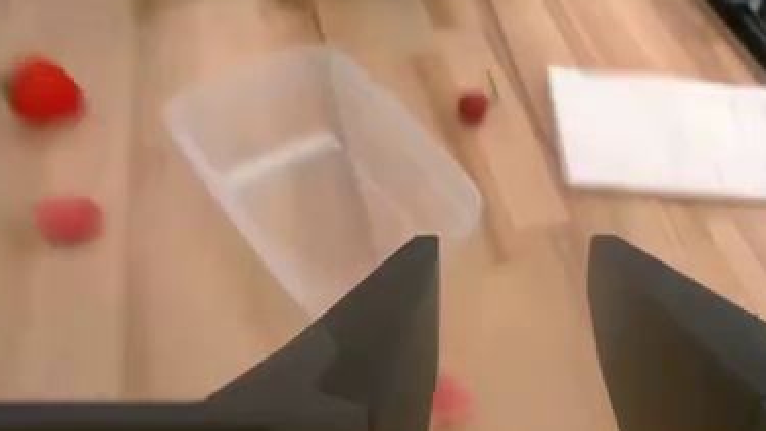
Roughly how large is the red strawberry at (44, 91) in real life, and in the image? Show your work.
Real size: about 3.9 cm
Edges: (19, 117), (66, 71)
Size in the image = sqrt((66 - 19)^2 + (117 - 71)^2) = 66 px
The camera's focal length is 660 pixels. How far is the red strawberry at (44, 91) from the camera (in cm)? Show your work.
Distance from the camera = focal length * real size / size in the image = 660 * 3.9 / 66 = 39.0 cm
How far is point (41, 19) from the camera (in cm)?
48.5
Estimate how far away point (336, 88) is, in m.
0.44
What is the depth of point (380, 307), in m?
0.08
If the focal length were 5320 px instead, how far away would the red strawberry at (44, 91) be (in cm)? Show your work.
Distance from the camera = focal length * real size / size in the image = 5320 * 3.9 / 66 = 314.4 cm
